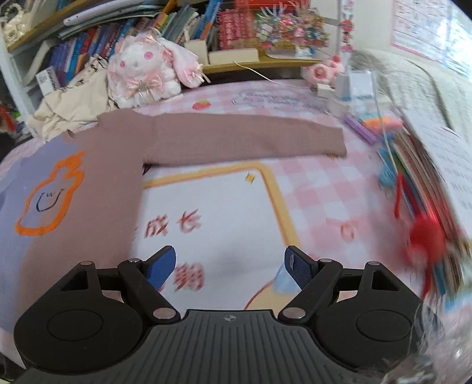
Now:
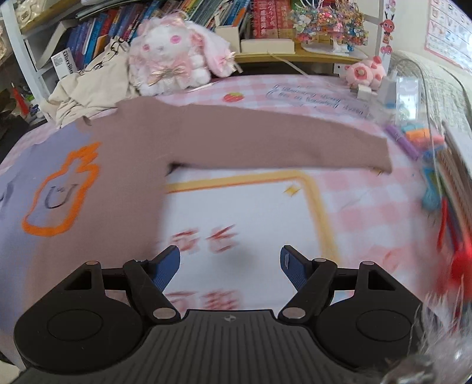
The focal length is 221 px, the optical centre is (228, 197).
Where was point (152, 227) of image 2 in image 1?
[130, 217]
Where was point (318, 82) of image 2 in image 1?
[280, 85]
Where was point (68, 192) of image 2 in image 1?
[56, 196]
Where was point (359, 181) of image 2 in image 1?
[314, 166]
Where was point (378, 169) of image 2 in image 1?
[332, 154]
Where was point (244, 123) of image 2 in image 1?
[210, 125]
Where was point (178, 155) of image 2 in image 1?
[152, 156]
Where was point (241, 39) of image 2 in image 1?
[209, 51]
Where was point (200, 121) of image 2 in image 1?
[171, 127]
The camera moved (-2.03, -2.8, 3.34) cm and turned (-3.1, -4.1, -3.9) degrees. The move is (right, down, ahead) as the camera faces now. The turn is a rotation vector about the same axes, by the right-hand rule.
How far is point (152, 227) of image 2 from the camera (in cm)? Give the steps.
In image 1: (130, 217)
Lens distortion: too large to triangulate
Depth by eye ~ 21.5 cm
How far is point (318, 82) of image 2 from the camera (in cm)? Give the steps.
In image 1: (280, 85)
Lens distortion: too large to triangulate
Depth by eye ~ 39.5 cm
